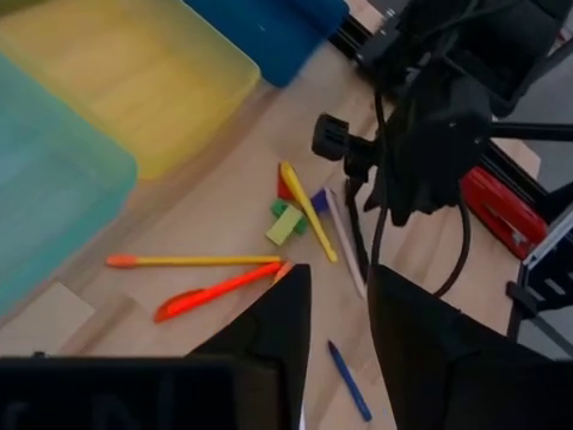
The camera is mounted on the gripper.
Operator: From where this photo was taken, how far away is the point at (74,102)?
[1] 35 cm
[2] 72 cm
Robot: 1
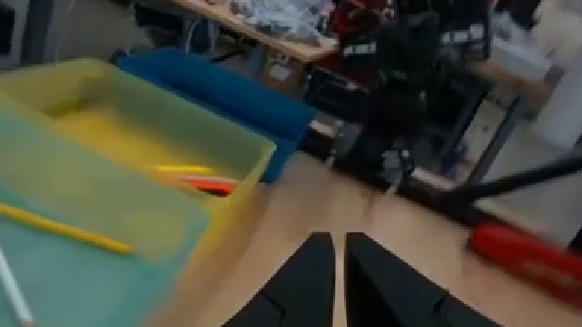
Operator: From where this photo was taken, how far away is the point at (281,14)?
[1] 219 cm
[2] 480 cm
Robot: 1
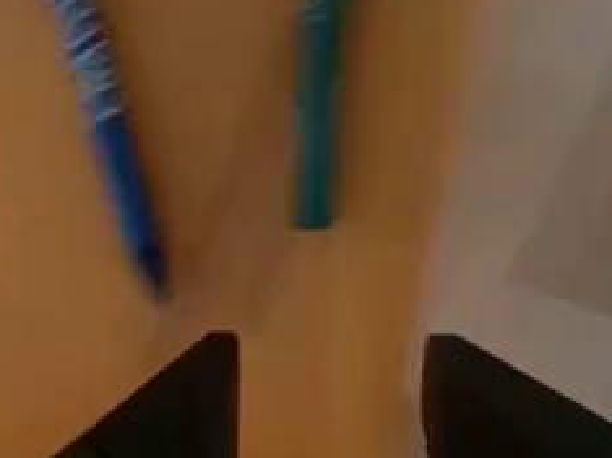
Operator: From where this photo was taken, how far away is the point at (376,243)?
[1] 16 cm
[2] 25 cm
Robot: 1
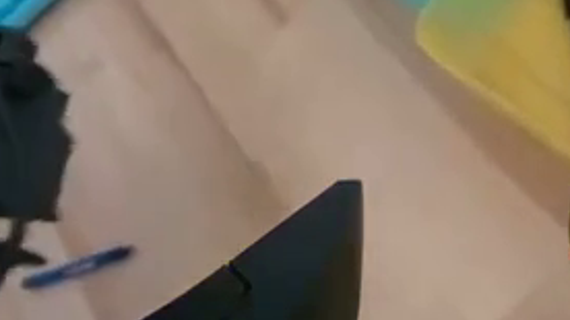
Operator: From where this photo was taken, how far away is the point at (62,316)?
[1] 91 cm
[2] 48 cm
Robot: 2
